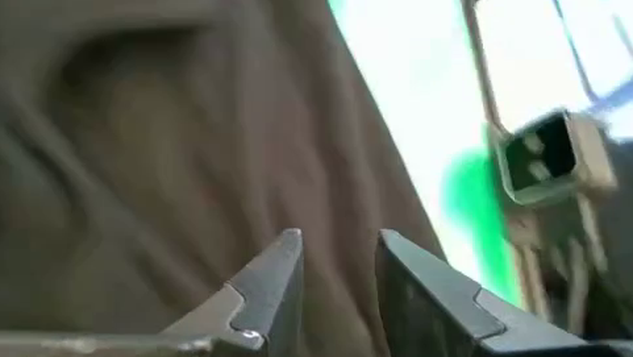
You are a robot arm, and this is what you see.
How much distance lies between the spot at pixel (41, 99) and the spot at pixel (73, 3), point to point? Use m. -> 0.047 m
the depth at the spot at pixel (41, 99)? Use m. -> 0.153 m
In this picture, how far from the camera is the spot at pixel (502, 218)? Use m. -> 0.266 m
